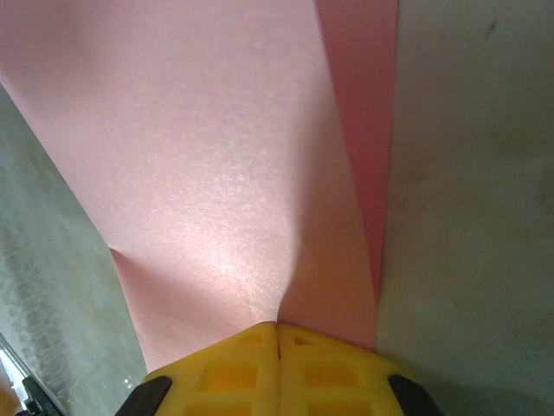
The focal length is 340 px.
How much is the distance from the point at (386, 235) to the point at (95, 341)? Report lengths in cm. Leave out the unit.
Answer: 21
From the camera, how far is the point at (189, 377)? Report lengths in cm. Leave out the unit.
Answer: 6
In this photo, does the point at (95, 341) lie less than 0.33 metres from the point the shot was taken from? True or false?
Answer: true
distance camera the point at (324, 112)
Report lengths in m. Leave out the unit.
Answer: 0.06
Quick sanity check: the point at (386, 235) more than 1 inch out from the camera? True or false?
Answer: true
